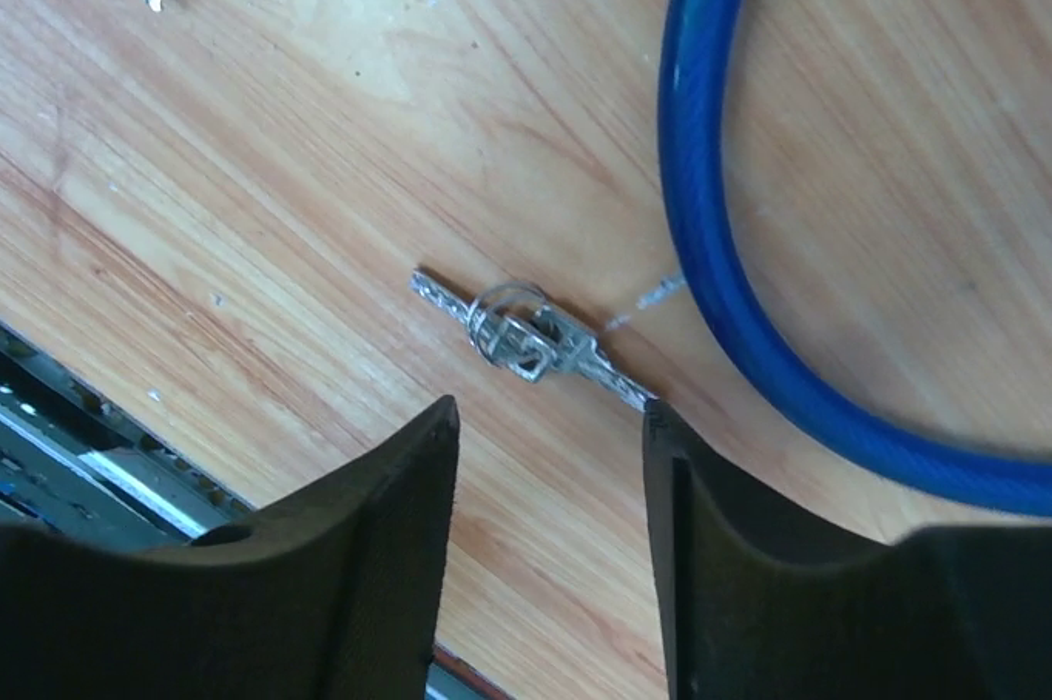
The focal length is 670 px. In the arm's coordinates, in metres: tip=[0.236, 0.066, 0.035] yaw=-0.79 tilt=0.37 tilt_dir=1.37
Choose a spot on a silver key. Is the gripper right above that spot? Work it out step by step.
Silver key: pixel (539, 344)
Spot straight below the gripper: (572, 365)
Offset right in the image ≈ -0.009 m
Offset up in the image ≈ 0.006 m
Image right, in the arm's axes = (cos(yaw), sin(yaw)) = (cos(-0.79), sin(-0.79)) = (0.704, -0.710)
Image up, in the arm's axes = (-sin(yaw), cos(yaw)) = (0.710, 0.704)
Move = offset right × image right + offset up × image up = -0.009 × (0.704, -0.710) + 0.006 × (0.710, 0.704) = (-0.002, 0.011) m
New position = tip + move = (0.236, 0.066) + (-0.002, 0.011) = (0.234, 0.077) m
Distance to move = √((-0.002)² + 0.011²) = 0.011 m
Lined up (within 0.02 m)? 0.011 < 0.02, so yes
